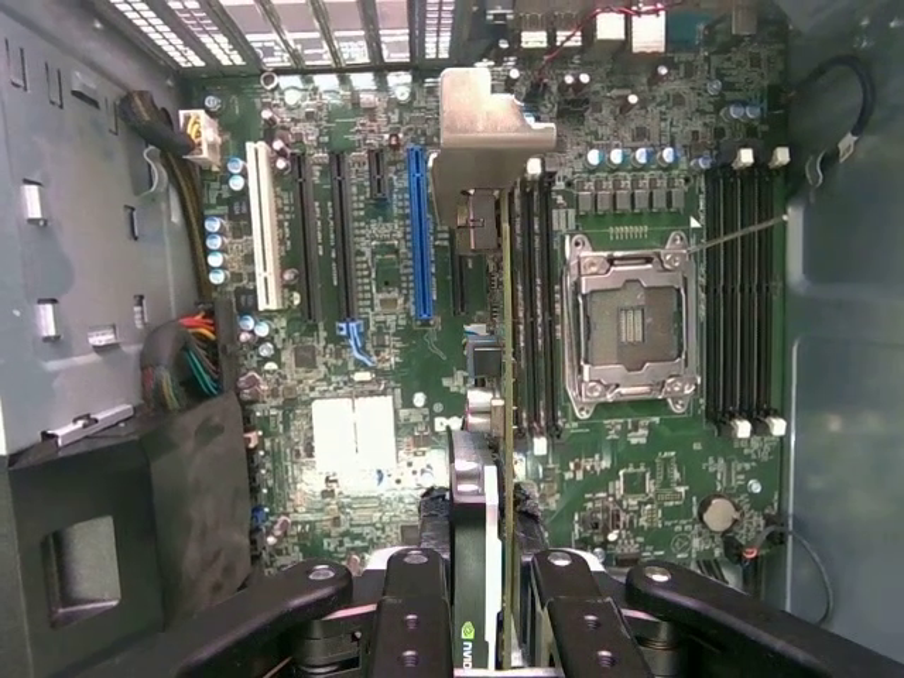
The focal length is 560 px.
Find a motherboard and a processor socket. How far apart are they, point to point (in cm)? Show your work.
Motherboard: at (647, 342), depth ≈ 31.2 cm
Processor socket: at (629, 304), depth ≈ 31.0 cm
Difference in the image plane ≈ 2.4 cm
Depth difference = 31.2 - 31.0 = 0.2 cm
Straight-line distance = √(difference in the image plane² + depth difference²) = √(2.4² + 0.2²) = 2.4 cm
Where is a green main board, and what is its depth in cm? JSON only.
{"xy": [629, 472], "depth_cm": 32.3}
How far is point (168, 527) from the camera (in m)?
0.205
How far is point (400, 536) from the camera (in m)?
0.319
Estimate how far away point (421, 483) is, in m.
0.316
